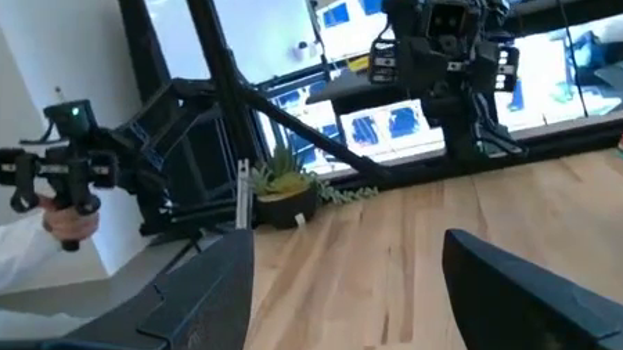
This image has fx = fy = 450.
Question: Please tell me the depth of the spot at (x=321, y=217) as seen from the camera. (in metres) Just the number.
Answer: 0.724

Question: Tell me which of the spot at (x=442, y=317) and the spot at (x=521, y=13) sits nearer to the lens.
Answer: spot at (x=442, y=317)

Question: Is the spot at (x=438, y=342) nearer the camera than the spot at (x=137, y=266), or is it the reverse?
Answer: spot at (x=438, y=342)

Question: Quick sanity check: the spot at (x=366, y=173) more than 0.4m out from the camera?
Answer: Yes.

